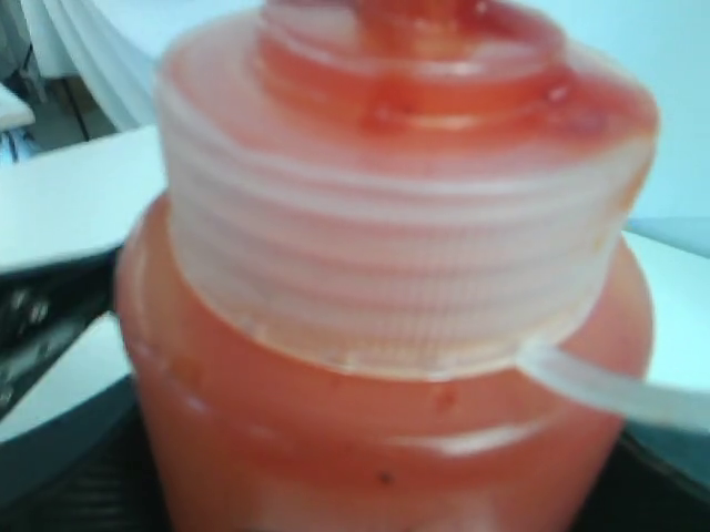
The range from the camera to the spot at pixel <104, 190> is 62.7 cm.
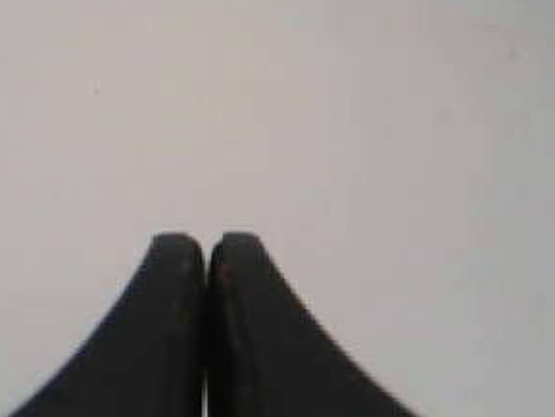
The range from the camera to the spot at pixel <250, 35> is 51.7 cm.
